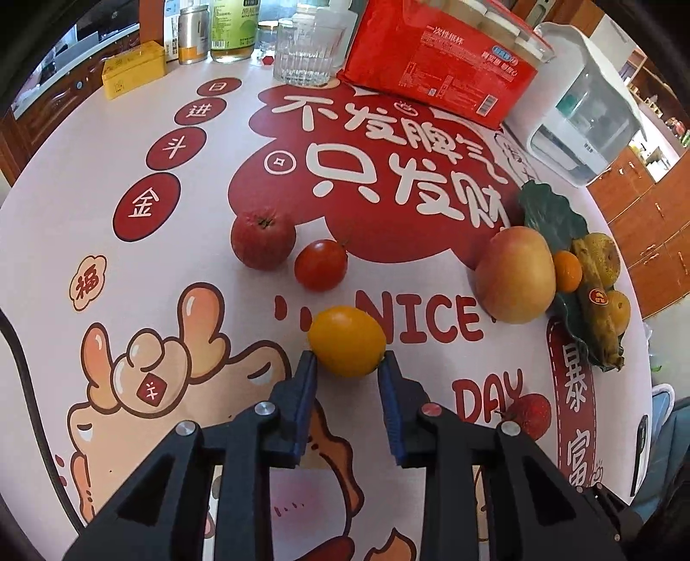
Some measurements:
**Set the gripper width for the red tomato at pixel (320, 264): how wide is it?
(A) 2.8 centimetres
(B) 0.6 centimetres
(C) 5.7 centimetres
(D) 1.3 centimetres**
(A)

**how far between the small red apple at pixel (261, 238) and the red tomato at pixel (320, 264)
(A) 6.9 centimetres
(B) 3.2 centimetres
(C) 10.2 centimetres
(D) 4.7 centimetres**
(B)

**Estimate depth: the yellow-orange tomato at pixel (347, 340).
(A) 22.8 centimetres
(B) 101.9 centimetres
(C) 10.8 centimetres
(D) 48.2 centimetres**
(C)

